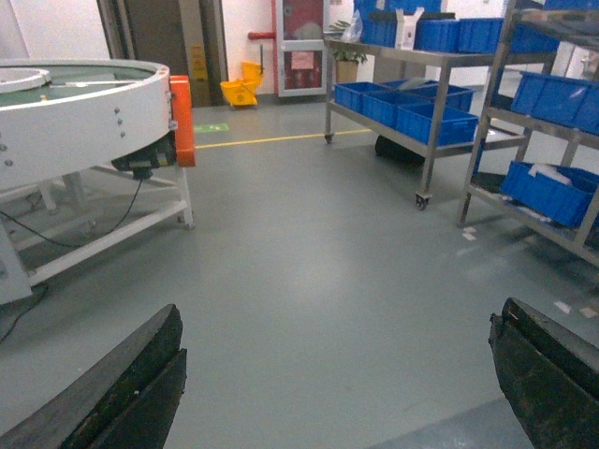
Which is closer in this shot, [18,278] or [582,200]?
[18,278]

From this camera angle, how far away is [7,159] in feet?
3.707

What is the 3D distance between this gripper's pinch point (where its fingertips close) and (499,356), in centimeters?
4.7

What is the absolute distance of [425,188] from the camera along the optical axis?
7.616ft

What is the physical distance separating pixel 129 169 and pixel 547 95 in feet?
6.255

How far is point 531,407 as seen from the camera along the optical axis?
8.9 centimetres

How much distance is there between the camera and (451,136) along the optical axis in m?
2.240

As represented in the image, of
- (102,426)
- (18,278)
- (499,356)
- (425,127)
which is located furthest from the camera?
(425,127)

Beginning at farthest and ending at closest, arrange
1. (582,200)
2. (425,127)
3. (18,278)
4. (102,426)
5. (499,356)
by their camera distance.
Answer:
(425,127), (582,200), (18,278), (499,356), (102,426)

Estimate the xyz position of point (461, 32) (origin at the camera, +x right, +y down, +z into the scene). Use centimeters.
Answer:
(91.1, -119.5, 223.6)

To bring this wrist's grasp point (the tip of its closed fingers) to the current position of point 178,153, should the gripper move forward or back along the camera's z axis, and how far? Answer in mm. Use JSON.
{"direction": "forward", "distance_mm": 1668}

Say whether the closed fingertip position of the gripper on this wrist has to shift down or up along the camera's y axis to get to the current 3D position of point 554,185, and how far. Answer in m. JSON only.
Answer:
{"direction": "up", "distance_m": 0.239}

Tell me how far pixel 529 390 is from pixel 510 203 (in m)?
2.071

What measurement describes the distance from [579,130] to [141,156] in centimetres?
188.1

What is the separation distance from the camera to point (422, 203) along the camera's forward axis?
2.363m

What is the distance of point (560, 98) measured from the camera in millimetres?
1577

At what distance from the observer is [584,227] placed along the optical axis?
4.920ft

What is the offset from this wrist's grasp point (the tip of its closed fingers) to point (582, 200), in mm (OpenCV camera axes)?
(1171, -162, 1520)

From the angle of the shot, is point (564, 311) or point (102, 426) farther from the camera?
point (564, 311)

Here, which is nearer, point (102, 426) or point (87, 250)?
point (102, 426)

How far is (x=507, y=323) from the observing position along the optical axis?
0.096 metres

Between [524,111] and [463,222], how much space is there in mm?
686

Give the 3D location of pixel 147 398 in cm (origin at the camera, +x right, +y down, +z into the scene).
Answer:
(-3.5, 3.6, 8.1)

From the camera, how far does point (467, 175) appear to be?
2052mm

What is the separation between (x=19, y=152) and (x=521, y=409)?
56.55 inches

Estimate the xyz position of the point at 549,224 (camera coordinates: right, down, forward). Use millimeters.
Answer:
(1121, -37, 1749)

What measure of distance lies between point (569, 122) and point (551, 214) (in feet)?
1.389
